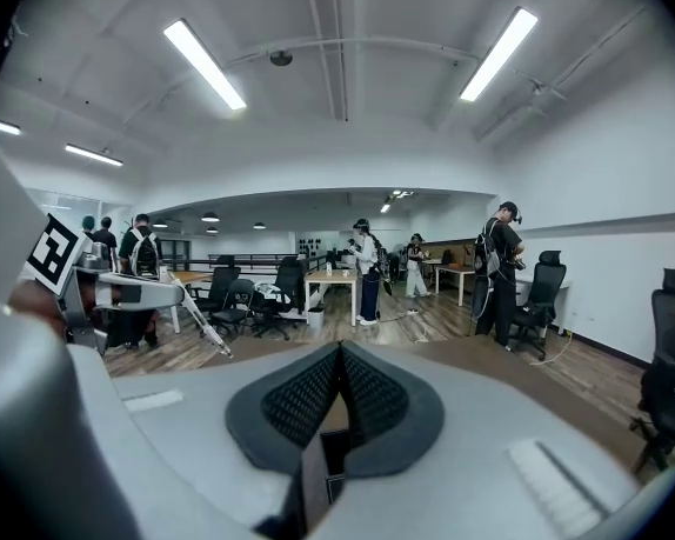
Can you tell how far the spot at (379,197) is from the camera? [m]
Approx. 5.13 metres.

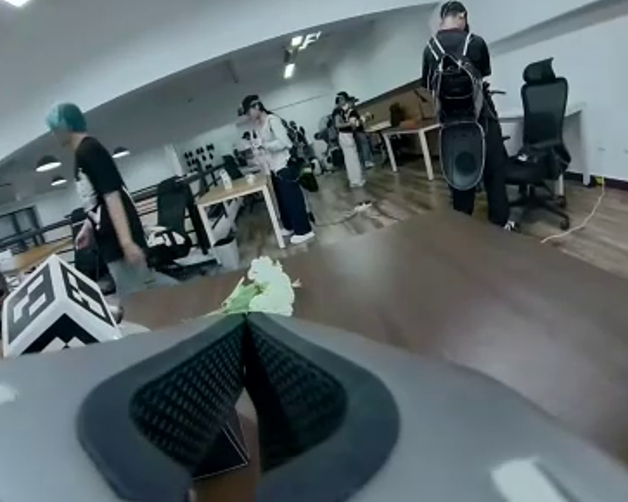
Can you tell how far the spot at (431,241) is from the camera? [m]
Approx. 0.72 metres.

